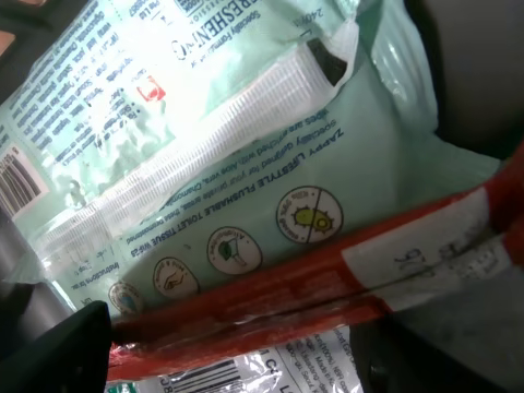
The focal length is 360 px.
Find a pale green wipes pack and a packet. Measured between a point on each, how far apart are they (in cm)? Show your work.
Pale green wipes pack: at (354, 164), depth ≈ 6.5 cm
Packet: at (169, 78), depth ≈ 7.2 cm
Gap in the image plane ≈ 3.9 cm
Depth gap = 7.2 - 6.5 = 0.7 cm
Distance = √(gap in the image plane² + depth gap²) = √(3.9² + 0.7²) = 4.0 cm
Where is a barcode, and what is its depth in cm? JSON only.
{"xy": [16, 187], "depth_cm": 9.8}
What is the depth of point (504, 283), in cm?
7.2
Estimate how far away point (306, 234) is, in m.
0.069
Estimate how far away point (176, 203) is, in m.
0.081
